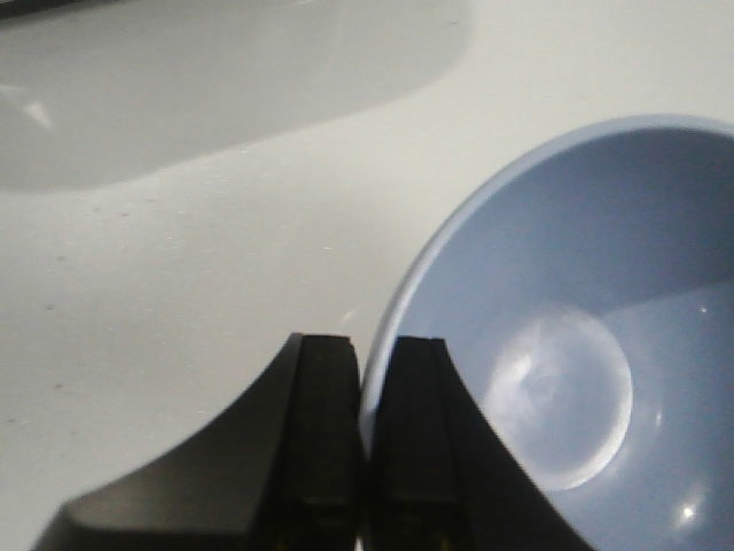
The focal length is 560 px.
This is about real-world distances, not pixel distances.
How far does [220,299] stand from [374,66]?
5.79 inches

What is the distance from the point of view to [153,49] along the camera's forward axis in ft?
0.958

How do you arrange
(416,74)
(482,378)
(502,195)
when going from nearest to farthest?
1. (502,195)
2. (482,378)
3. (416,74)

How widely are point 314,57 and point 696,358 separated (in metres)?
0.228

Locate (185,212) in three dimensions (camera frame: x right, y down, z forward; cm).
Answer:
(-9.0, -1.8, 27.9)

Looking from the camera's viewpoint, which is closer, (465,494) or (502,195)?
(465,494)

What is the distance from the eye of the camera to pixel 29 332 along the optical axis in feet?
0.857

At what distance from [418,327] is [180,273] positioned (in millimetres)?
168

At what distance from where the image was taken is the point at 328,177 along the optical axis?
28.9 cm

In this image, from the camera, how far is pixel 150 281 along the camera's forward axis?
27.1 cm

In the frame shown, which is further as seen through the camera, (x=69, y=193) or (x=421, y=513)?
(x=69, y=193)

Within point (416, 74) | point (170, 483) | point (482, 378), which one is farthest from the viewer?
point (416, 74)

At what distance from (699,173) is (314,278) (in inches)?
7.09

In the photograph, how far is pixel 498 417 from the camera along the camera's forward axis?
0.160 m

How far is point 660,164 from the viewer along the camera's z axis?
137 millimetres

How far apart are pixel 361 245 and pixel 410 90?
0.090 meters

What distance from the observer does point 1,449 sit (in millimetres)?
251

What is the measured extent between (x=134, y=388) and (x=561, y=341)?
0.639ft

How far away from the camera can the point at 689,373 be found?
0.531 ft

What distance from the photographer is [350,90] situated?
30.0 cm

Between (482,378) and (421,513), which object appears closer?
(421,513)

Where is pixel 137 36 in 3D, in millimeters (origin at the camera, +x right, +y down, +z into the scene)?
(-119, -110, 292)

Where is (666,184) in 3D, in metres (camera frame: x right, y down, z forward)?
(0.074, -0.016, 0.141)
